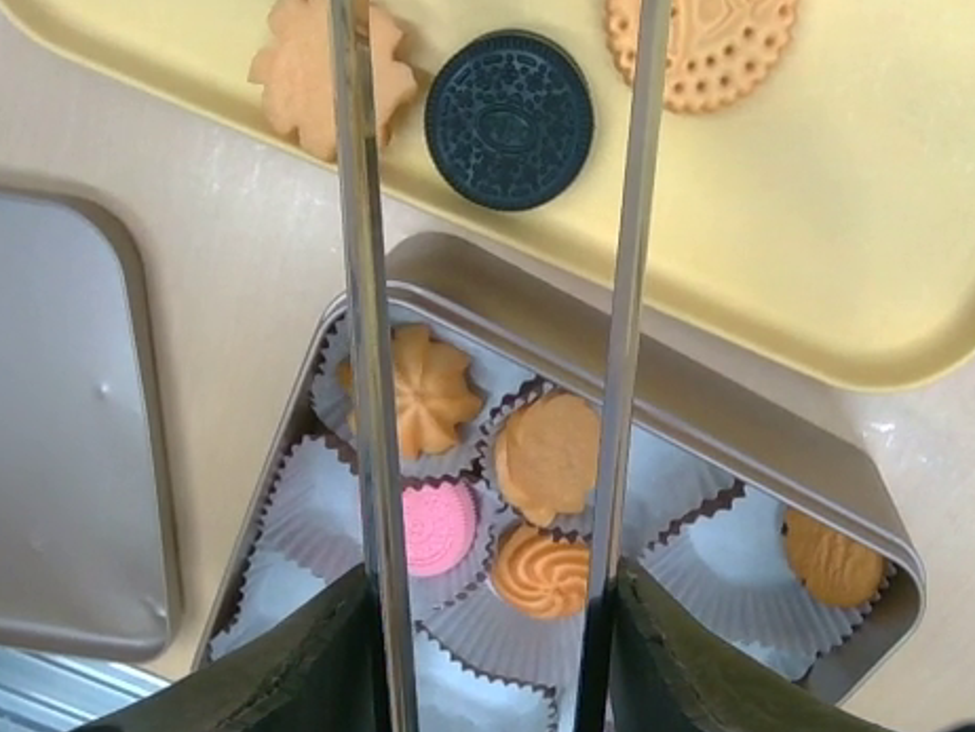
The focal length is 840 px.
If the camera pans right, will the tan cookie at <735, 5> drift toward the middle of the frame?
yes

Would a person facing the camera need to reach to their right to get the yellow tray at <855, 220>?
no

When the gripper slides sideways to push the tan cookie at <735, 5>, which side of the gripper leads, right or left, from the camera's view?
right

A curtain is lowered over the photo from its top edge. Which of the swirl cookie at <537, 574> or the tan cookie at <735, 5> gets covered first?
the tan cookie

